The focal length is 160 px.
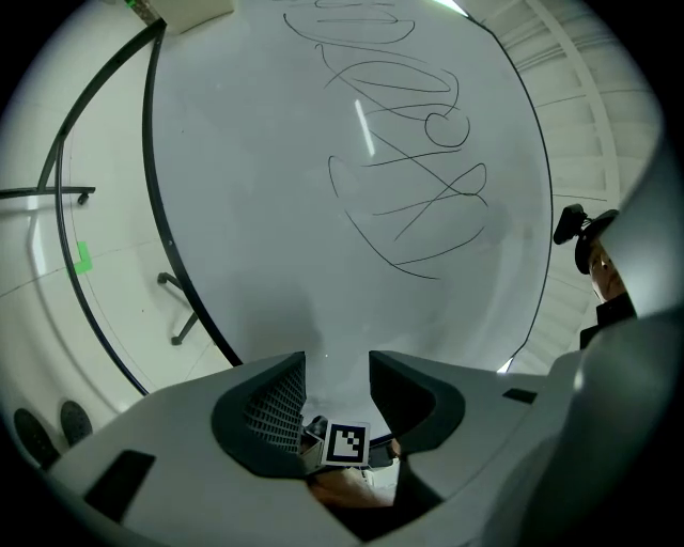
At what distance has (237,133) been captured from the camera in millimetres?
142
